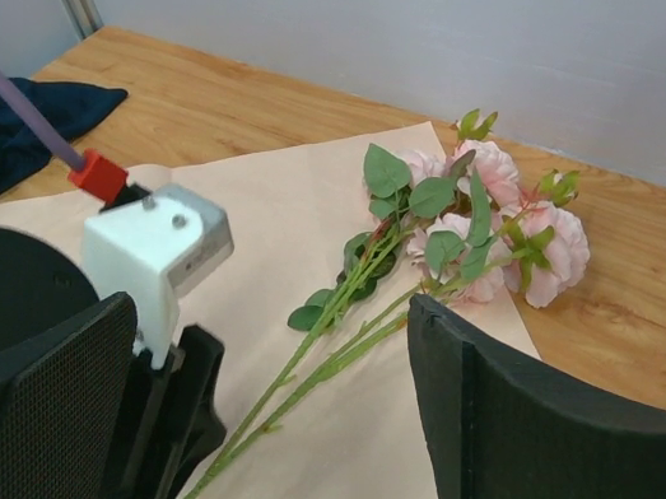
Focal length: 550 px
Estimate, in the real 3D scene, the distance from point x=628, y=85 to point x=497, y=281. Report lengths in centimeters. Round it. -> About 19 cm.
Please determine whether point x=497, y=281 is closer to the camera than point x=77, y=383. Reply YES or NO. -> NO.
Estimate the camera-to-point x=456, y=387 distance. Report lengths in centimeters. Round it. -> About 11 cm.
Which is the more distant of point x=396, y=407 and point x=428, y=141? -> Point x=428, y=141.
